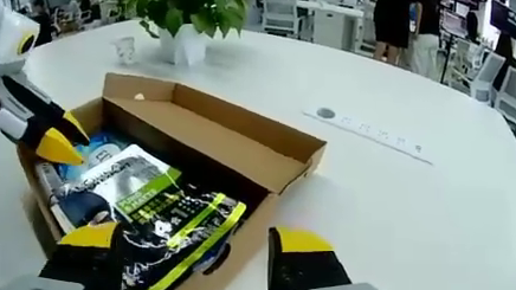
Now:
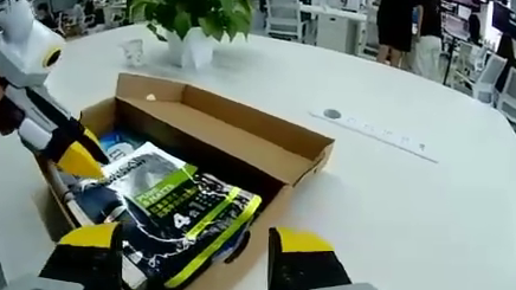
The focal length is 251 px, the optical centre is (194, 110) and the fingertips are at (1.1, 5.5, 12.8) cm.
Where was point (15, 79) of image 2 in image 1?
out of view
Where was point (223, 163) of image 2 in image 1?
[206, 170]
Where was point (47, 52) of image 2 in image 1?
[21, 40]
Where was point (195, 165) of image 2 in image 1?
[180, 169]
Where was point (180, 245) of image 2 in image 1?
[161, 253]
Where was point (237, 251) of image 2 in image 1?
[218, 262]
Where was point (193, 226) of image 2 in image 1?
[175, 234]
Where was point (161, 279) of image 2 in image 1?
[140, 289]
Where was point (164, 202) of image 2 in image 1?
[146, 208]
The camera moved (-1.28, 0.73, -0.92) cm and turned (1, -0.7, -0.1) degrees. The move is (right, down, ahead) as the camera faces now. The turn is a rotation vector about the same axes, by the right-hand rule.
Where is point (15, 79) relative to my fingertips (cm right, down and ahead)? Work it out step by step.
Same point in image 1: out of view, so can't triangulate
Depth ~ 20.0 cm
Right of the camera ~ -17.6 cm
Down from the camera ~ -3.1 cm
Offset = (right, down, depth) - fingertips = (-17.6, -3.1, 20.0) - (1.1, 5.5, 12.8) = (-18.7, -8.6, 7.2) cm
Between the fingers? no
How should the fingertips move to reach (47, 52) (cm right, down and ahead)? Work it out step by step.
Same point in image 1: (21, 40)
Lens distortion: too large to triangulate
Depth ~ 22.1 cm
Right of the camera ~ -15.0 cm
Down from the camera ~ -6.0 cm
Offset = (right, down, depth) - fingertips = (-15.0, -6.0, 22.1) - (1.1, 5.5, 12.8) = (-16.1, -11.5, 9.3) cm
Between the fingers? no
